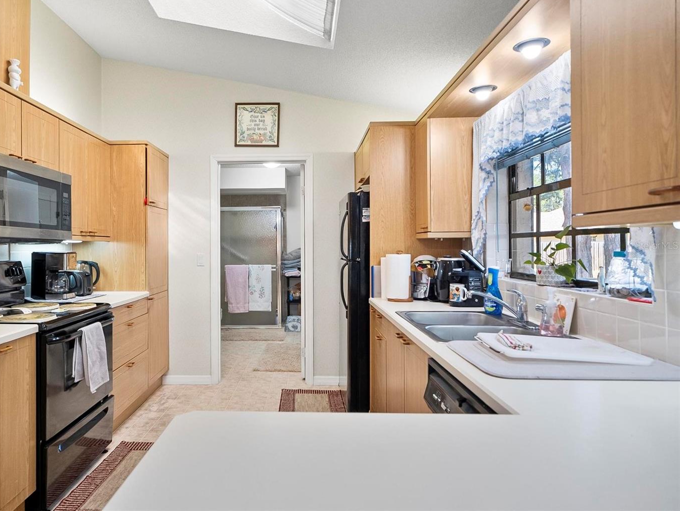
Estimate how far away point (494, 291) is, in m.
2.245
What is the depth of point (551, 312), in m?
1.742
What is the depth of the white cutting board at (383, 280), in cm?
301.4
